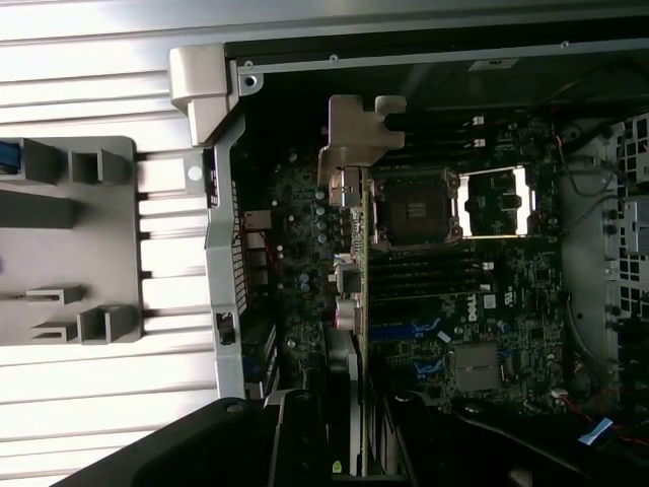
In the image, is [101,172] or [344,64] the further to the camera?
[101,172]

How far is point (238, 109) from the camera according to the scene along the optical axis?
24.1 cm

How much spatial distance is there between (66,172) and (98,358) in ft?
0.628

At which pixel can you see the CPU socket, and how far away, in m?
(415, 208), 0.384 m

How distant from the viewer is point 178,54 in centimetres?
23.2

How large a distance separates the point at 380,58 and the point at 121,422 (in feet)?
1.379

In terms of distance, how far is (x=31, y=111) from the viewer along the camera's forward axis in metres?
0.398

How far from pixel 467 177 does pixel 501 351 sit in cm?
17.6

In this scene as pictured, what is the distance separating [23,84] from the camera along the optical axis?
0.396 metres

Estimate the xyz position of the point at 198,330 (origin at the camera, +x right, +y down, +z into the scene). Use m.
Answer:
(-0.128, 0.084, 0.408)

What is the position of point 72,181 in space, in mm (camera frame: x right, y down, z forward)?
(-226, -61, 356)

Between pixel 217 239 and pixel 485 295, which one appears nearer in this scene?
pixel 217 239

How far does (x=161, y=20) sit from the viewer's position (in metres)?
0.393

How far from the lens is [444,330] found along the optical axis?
0.393 metres

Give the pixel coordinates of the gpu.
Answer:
(349, 295)

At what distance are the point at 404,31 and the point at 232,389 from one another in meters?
0.235

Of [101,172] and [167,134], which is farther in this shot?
[167,134]

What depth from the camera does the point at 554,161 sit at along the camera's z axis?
1.270 feet

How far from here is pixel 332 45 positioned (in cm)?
23.2
